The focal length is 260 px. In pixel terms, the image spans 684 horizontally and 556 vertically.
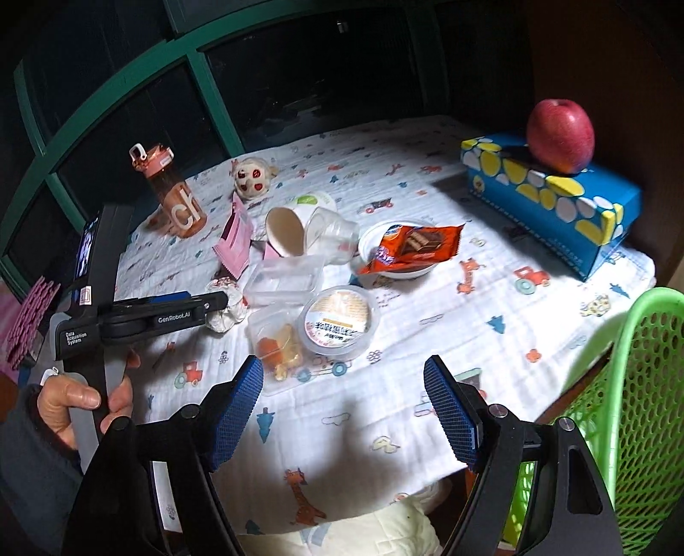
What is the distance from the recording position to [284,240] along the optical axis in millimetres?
335

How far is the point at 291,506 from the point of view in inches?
5.54

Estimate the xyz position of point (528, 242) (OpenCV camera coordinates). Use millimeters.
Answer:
(218, -56, 247)

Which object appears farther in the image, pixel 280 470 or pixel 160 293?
pixel 160 293

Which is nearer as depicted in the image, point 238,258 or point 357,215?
point 238,258

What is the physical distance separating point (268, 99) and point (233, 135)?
13.5 cm

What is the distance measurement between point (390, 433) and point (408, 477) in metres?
0.036

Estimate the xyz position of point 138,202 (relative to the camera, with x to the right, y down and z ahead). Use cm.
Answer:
(-64.0, -27.6, 61.1)

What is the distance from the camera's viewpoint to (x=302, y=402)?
0.660 ft

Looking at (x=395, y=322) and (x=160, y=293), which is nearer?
(x=395, y=322)

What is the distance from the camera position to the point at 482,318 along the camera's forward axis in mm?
206

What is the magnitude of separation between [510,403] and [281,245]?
12.37 inches

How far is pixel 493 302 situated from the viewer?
0.213m

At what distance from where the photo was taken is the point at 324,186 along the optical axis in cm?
46.1

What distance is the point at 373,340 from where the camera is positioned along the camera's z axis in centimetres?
22.8

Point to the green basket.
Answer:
(641, 385)

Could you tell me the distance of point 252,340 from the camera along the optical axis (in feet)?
0.855

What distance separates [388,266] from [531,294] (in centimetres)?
14.3
